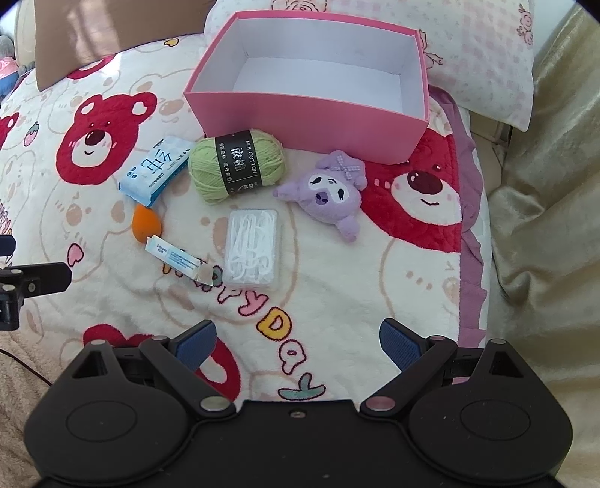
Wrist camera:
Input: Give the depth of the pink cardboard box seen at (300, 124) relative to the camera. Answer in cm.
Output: 30.4cm
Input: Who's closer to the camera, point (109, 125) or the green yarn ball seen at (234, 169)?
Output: the green yarn ball seen at (234, 169)
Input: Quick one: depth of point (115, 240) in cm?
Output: 32.9cm
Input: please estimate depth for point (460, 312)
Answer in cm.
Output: 28.8cm
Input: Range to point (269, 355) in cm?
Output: 29.1cm
